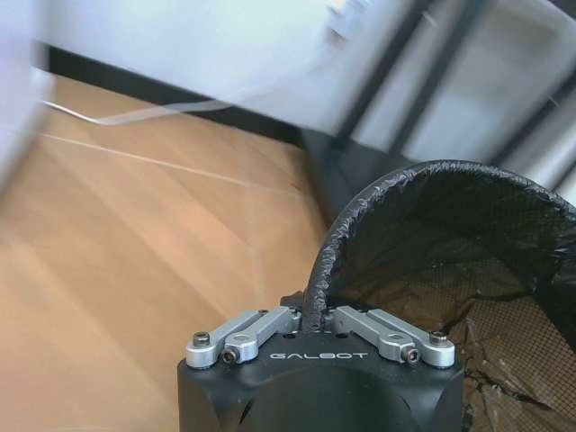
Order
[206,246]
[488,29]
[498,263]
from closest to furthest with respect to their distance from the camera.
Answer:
1. [498,263]
2. [206,246]
3. [488,29]

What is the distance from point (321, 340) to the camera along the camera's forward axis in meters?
0.151

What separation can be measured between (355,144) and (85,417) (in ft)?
2.774

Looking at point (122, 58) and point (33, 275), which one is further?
point (122, 58)

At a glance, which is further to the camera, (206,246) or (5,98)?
(206,246)

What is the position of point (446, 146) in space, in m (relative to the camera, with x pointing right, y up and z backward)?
(0.496, 0.245, -1.114)

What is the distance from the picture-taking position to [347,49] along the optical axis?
851mm

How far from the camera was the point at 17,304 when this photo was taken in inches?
16.63

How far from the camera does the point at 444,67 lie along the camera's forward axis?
2.015ft

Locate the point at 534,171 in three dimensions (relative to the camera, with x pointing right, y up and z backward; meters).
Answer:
(0.742, 0.159, -1.067)

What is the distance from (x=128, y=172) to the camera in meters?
0.662

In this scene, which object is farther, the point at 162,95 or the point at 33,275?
the point at 162,95

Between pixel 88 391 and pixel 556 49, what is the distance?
1.268 m

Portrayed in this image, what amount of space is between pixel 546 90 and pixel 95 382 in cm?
118.1

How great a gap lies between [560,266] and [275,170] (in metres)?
0.702

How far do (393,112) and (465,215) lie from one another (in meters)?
0.827

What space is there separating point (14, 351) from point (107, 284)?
12.6cm

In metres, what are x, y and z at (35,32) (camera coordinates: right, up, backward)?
(-0.373, 0.281, -0.513)

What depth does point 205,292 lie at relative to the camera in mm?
548

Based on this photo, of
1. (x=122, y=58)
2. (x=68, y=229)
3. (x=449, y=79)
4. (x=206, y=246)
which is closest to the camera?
(x=68, y=229)

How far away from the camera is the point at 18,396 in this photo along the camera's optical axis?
363 mm

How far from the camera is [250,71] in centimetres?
85.3

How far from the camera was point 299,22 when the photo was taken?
79.1 centimetres
